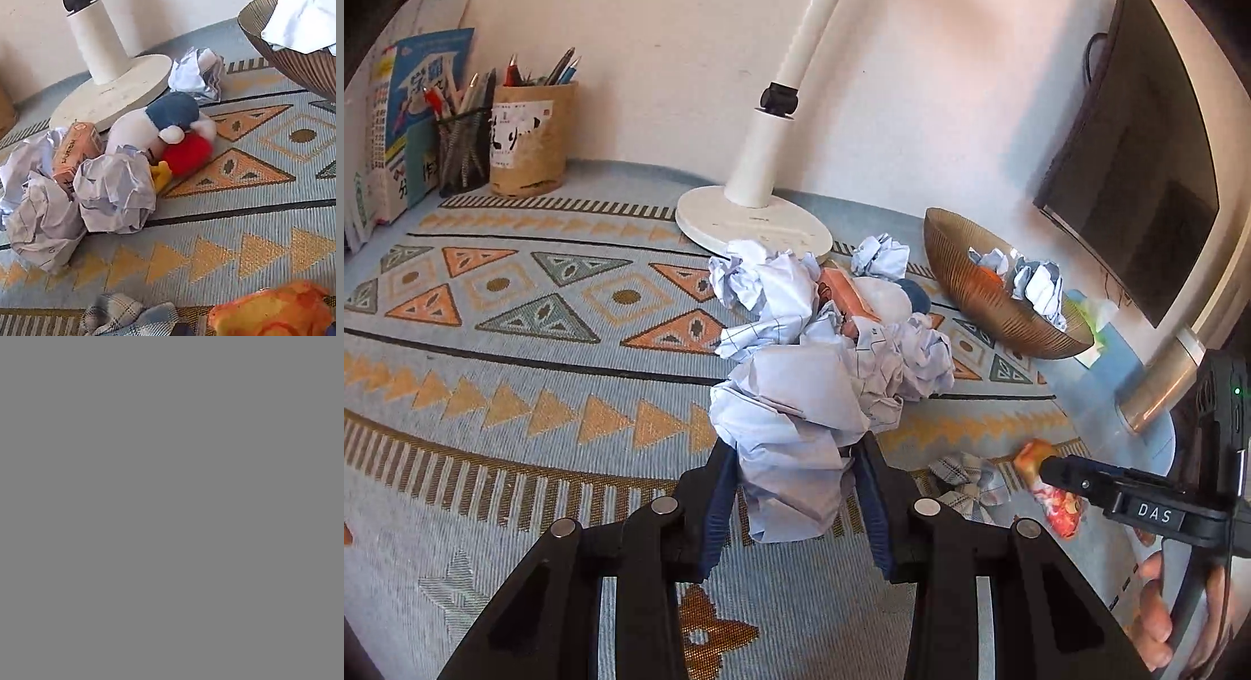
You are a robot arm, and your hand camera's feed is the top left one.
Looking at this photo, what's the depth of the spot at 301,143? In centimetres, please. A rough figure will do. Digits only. 21
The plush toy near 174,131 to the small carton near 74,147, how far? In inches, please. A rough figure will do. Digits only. 3
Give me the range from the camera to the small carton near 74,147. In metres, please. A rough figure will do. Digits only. 0.23
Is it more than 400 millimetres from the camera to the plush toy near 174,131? no
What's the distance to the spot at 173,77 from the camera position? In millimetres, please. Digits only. 288
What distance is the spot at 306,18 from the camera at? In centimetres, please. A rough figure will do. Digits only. 13
